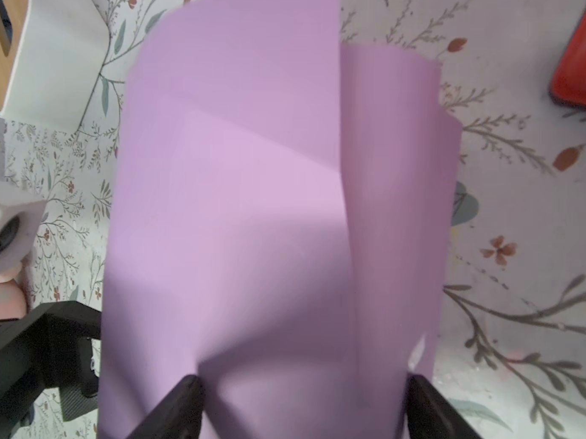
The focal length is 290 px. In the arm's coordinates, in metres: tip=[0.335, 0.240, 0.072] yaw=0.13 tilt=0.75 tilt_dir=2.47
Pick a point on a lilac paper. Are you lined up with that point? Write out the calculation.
Lilac paper: at (237, 300)
Spot straight below the gripper: (305, 393)
Offset right in the picture ≈ -0.006 m
Offset up in the picture ≈ 0.031 m
Picture right, in the arm's axes = (cos(yaw), sin(yaw)) = (cos(0.13), sin(0.13)) = (0.992, 0.130)
Picture up, in the arm's axes = (-sin(yaw), cos(yaw)) = (-0.130, 0.992)
Move = offset right × picture right + offset up × picture up = -0.006 × (0.992, 0.130) + 0.031 × (-0.130, 0.992) = (-0.010, 0.030) m
Target = tip + move = (0.335, 0.240) + (-0.010, 0.030) = (0.325, 0.270) m
Distance to move = √((-0.010)² + 0.030²) = 0.032 m
Lined up (within 0.02 m)? 0.032 ≥ 0.02, so no
